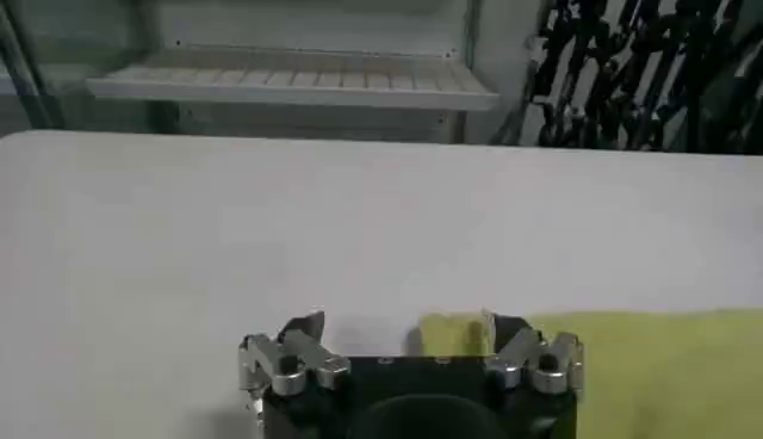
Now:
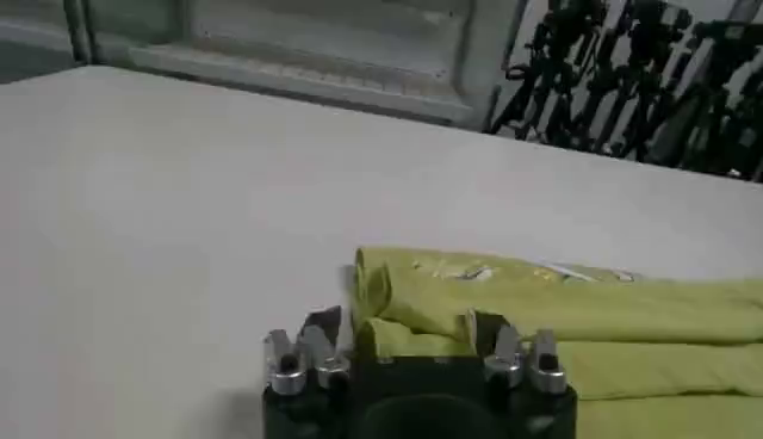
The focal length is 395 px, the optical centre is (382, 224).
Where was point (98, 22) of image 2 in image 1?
[40, 55]
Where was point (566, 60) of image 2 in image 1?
[603, 18]
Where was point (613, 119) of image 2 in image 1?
[661, 80]
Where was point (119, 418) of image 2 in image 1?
out of view
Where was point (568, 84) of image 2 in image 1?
[609, 49]
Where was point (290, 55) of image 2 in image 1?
[276, 57]
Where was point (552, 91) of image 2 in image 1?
[590, 59]
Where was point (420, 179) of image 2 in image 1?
[492, 265]
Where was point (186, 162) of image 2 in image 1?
[130, 314]
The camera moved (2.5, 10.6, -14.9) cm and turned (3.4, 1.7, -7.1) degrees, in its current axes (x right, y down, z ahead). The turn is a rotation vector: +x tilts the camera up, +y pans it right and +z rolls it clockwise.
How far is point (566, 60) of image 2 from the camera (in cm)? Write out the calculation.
Same point in image 1: (603, 18)
Lens distortion: small
Corrected for the turn = (603, 18) rotated by (-3.4, -1.7, 7.1) degrees = (604, 77)
Parallax in x = 604 - 566 = 38 px
Pixels from centre = 604 - 382 = 222 px
Depth = (focal length * move right - pixels from centre * move ahead) / parallax = (395 * 2.5 - 222 * (-14.9)) / 38 = (987.5 - (-3307.8)) / 38 = 4295.3 / 38 = 113.0 cm
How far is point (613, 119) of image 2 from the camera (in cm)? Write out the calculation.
Same point in image 1: (661, 80)
Lens distortion: small
Corrected for the turn = (661, 80) rotated by (-3.4, -1.7, 7.1) degrees = (653, 142)
Parallax in x = 653 - 613 = 40 px
Pixels from centre = 653 - 382 = 271 px
Depth = (focal length * move right - pixels from centre * move ahead) / parallax = (395 * 2.5 - 271 * (-14.9)) / 40 = (987.5 - (-4037.9)) / 40 = 5025.4 / 40 = 125.6 cm
